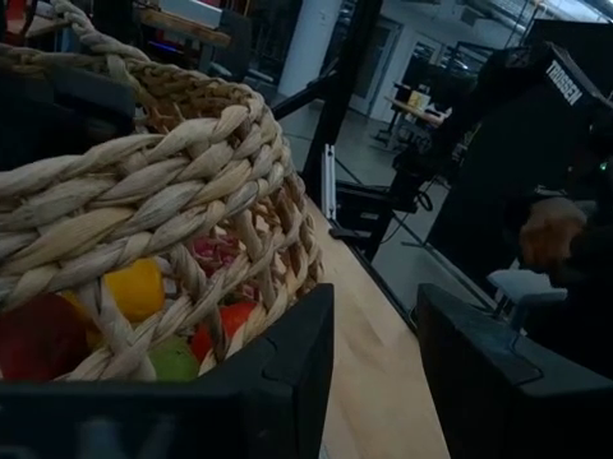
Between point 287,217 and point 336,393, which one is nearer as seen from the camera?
point 287,217

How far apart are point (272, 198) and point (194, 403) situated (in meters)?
0.12

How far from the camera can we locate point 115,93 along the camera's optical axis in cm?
18.3

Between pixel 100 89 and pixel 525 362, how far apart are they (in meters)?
0.19

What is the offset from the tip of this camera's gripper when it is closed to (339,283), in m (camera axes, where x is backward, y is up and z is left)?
(-0.452, -0.053, -0.025)

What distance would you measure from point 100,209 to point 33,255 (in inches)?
0.63

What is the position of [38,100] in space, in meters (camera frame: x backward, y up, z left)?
(-0.173, 0.051, 0.106)

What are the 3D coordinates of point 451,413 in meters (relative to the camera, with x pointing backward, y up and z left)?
(-0.080, -0.037, -0.029)

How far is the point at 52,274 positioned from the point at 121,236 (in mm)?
15

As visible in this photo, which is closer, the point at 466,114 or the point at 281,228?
the point at 281,228

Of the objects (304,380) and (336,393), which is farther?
(336,393)

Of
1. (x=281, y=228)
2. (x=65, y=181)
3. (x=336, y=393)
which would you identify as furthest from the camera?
(x=336, y=393)

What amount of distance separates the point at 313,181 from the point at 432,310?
2.522 feet

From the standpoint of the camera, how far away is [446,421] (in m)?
0.08

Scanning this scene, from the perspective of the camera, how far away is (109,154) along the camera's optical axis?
0.09 metres

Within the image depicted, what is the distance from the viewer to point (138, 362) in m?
0.10

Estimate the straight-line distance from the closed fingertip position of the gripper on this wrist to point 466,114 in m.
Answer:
0.60

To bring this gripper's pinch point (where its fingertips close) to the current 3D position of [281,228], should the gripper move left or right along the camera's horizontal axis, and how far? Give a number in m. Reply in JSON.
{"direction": "left", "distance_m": 0.028}

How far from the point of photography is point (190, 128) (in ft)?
0.34

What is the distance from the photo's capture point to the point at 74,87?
0.591ft

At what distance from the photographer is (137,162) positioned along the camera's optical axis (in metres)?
0.10

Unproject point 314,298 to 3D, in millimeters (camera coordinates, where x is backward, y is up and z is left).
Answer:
(-93, -16, -2)

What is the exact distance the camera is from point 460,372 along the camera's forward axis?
0.247 feet

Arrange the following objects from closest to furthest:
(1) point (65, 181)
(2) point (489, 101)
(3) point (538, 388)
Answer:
(3) point (538, 388) < (1) point (65, 181) < (2) point (489, 101)

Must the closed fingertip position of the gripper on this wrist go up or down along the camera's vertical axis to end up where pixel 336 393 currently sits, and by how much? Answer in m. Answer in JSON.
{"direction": "down", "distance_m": 0.129}

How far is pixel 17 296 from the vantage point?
8.3cm
